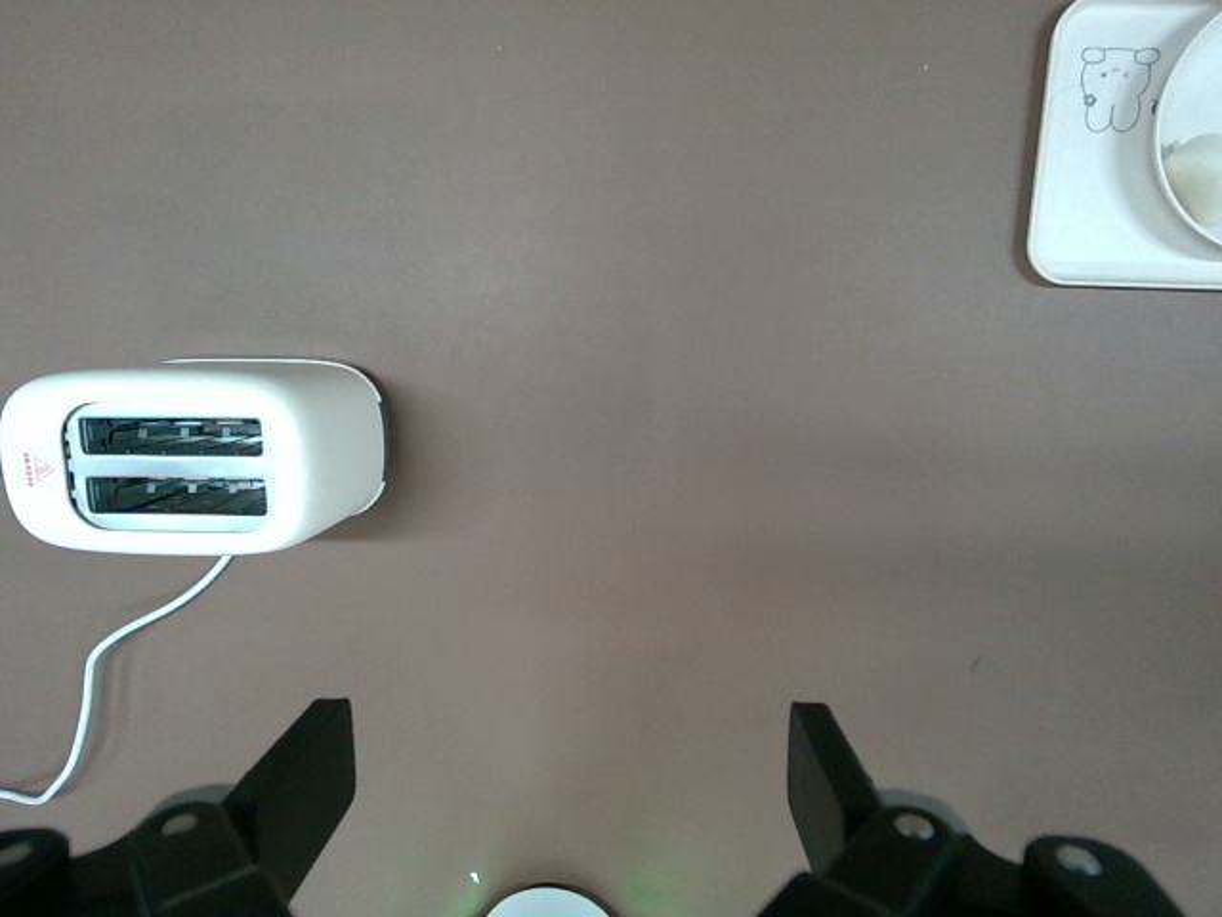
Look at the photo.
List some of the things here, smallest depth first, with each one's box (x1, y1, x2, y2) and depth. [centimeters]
- white toaster: [0, 357, 386, 554]; 52.3 cm
- white tray: [1027, 0, 1222, 288]; 60.0 cm

